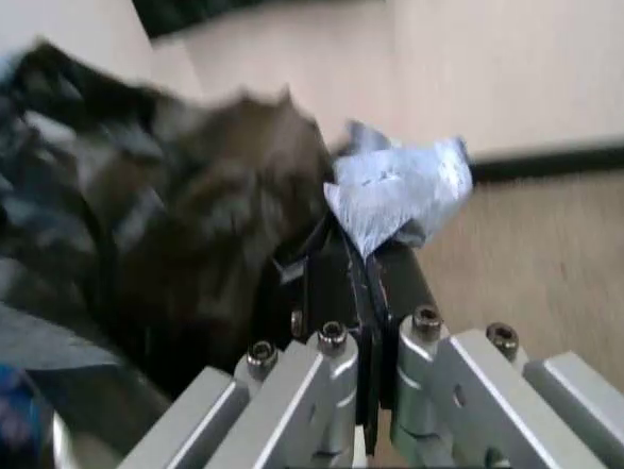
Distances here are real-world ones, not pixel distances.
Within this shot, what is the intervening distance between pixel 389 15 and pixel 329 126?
0.559 ft

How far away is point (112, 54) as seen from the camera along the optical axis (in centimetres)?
56.5

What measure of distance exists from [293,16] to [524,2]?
12.50 inches

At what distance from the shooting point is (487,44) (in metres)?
0.504

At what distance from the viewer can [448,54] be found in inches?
20.42

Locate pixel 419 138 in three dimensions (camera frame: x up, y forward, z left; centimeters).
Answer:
(12.7, 61.2, -18.9)

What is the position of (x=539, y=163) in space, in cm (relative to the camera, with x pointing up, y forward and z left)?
(9.6, 61.7, -40.8)

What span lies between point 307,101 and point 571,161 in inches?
18.59

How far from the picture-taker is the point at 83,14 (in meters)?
0.528

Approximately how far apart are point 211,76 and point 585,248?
636 mm

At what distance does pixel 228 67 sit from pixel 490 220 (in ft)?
1.587

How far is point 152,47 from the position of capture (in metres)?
0.551

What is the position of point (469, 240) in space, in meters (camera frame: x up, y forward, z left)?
(-0.008, 0.586, -0.267)

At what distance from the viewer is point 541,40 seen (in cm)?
49.6

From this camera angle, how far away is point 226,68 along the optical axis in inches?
22.12

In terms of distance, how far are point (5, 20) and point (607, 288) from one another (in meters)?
0.976

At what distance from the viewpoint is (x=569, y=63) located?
1.679 ft

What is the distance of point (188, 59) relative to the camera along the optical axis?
557mm
